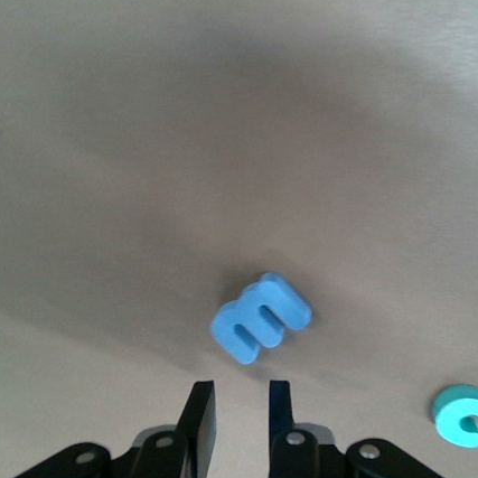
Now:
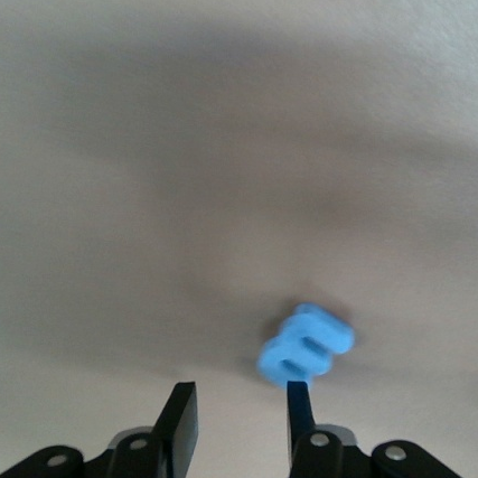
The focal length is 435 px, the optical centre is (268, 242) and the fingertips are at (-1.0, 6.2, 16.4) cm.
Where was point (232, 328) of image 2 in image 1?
[193, 283]
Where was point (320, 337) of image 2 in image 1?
[279, 309]
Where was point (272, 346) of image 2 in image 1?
[230, 308]
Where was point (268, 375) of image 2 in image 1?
[220, 338]
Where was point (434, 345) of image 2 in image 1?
[386, 342]
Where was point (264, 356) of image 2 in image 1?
[220, 317]
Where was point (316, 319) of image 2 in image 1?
[279, 289]
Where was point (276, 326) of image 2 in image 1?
[237, 290]
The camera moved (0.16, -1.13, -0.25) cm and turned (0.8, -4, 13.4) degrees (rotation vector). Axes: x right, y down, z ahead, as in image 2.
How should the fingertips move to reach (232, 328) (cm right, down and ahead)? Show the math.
In image 1: (193, 283)
Lens distortion: small
Without the rotation = (193, 283) rotated by (-0.8, 4, -13.4) degrees = (236, 301)
Parallax in y = 301 − 328 = -27 px
Pixels from centre = 301 − 242 = 59 px
Depth = (focal length × move down − pixels from centre × move ahead) ÷ parallax = (435 × (-1.13) − 59 × (-0.25)) ÷ (-27) = (-491.55 − (-14.75)) ÷ (-27) = -476.8 ÷ (-27) = 17.7 cm
Right of the camera = (x − centre x) × depth ÷ focal length = (232 − 268) × 17.7 ÷ 435 = -1.5 cm
Down from the camera = (y − centre y) × depth ÷ focal length = (328 − 242) × 17.7 ÷ 435 = 3.5 cm
From the fingertips = (right, down, depth) − fingertips = (-1.5, 3.5, 17.7) − (-1.0, 6.2, 16.4) = (-0.5, -2.7, 1.3) cm
Between the fingers? no
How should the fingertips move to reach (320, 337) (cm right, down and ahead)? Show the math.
In image 1: (279, 309)
Lens distortion: small
Without the rotation = (279, 309) rotated by (-0.8, 4, -13.4) degrees = (325, 308)
Parallax in y = 308 − 337 = -29 px
Pixels from centre = 308 − 242 = 66 px
Depth = (focal length × move down − pixels from centre × move ahead) ÷ parallax = (435 × (-1.13) − 66 × (-0.25)) ÷ (-29) = (-491.55 − (-16.5)) ÷ (-29) = -475.05 ÷ (-29) = 16.4 cm
Right of the camera = (x − centre x) × depth ÷ focal length = (320 − 268) × 16.4 ÷ 435 = 2.0 cm
Down from the camera = (y − centre y) × depth ÷ focal length = (337 − 242) × 16.4 ÷ 435 = 3.6 cm
From the fingertips = (right, down, depth) − fingertips = (2.0, 3.6, 16.4) − (-1.0, 6.2, 16.4) = (3.0, -2.6, 0.0) cm
Between the fingers? no
